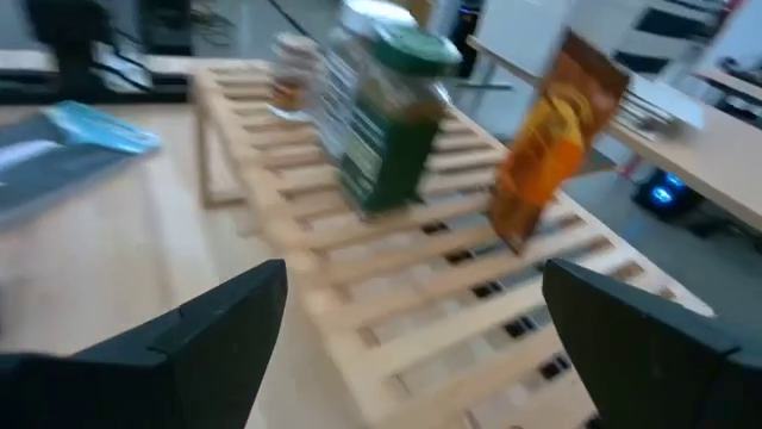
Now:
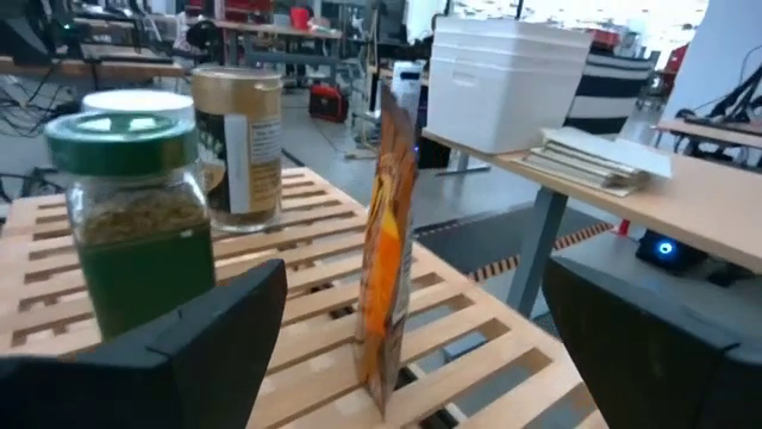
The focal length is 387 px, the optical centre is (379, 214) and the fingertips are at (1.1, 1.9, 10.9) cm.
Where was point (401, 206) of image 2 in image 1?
[592, 130]
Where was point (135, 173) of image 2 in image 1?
[415, 73]
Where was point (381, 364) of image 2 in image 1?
[530, 226]
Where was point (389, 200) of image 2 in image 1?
[577, 122]
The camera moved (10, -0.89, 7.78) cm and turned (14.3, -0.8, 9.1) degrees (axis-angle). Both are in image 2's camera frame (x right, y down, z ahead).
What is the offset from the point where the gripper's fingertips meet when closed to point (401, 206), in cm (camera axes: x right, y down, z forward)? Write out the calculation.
In image 1: (592, 130)
Lens distortion: small
Corrected for the turn = (592, 130) rotated by (-14.3, 0.8, -9.1) degrees = (584, 195)
Shift in x = 584 - 401 = 183 px
Pixels from centre = 584 - 379 = 205 px
Depth = (focal length · move right - pixels from centre · move ahead) / shift = (387 · 10 - 205 · 7.78) / 183 = (3870 - 1594.9) / 183 = 2275.1 / 183 = 12.4 cm
Right of the camera = (x - centre x) · depth / focal length = (401 - 379) · 12.4 / 387 = 0.7 cm
Down from the camera = (y - centre y) · depth / focal length = (206 - 214) · 12.4 / 387 = -0.3 cm
Offset = (right, down, depth) - fingertips = (0.7, -0.3, 12.4) - (1.1, 1.9, 10.9) = (-0.4, -2.2, 1.5) cm
Would the fingertips close on that exact spot? no
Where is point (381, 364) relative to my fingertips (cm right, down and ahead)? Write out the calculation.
In image 1: (530, 226)
Lens distortion: small
Corrected for the turn = (530, 226) rotated by (-14.3, 0.8, -9.1) degrees = (549, 299)
Shift in x = 549 - 381 = 168 px
Pixels from centre = 549 - 379 = 170 px
Depth = (focal length · move right - pixels from centre · move ahead) / shift = (387 · 10 - 170 · 7.78) / 168 = (3870 - 1322.6) / 168 = 2547.4 / 168 = 15.2 cm
Right of the camera = (x - centre x) · depth / focal length = (381 - 379) · 15.2 / 387 = 0.1 cm
Down from the camera = (y - centre y) · depth / focal length = (364 - 214) · 15.2 / 387 = 5.9 cm
Offset = (right, down, depth) - fingertips = (0.1, 5.9, 15.2) - (1.1, 1.9, 10.9) = (-1.0, 4.0, 4.3) cm
Would the fingertips close on that exact spot? no
